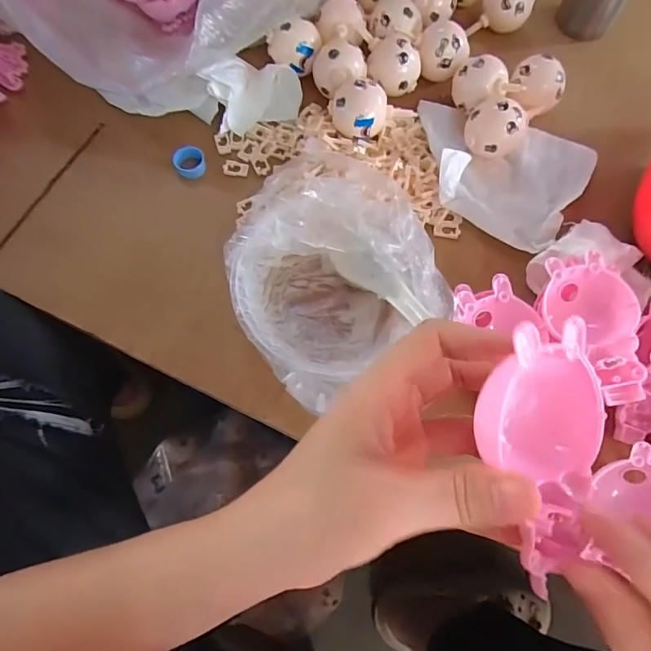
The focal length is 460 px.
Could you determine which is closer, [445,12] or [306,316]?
[306,316]

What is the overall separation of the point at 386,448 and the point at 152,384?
674 millimetres

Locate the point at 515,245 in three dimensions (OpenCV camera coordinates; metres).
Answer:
(0.159, -0.066, 0.383)

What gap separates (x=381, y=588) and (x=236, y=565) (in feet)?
1.949

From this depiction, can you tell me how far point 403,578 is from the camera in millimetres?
683

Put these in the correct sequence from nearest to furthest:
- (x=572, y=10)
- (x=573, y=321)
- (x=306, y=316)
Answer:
(x=573, y=321) → (x=306, y=316) → (x=572, y=10)

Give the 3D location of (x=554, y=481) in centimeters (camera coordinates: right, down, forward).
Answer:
(9.3, 6.3, 18.6)

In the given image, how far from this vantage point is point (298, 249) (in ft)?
1.159

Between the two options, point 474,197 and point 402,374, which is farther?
point 474,197

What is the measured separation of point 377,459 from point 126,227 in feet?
1.200

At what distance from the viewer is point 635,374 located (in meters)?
0.301

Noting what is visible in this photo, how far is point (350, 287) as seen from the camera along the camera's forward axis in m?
0.371

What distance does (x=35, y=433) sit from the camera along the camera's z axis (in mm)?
330

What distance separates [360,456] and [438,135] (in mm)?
342

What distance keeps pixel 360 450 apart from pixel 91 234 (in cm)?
35.8

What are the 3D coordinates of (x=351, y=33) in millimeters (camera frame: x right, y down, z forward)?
(24, -271, 425)

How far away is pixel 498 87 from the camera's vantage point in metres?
0.403

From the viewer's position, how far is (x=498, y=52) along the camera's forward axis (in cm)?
48.2

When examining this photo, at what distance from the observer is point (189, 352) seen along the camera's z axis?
0.366 m

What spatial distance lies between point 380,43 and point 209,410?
50.3cm

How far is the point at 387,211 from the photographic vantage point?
352 mm

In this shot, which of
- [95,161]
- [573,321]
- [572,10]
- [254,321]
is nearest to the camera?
[573,321]

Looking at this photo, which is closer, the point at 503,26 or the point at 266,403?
the point at 266,403
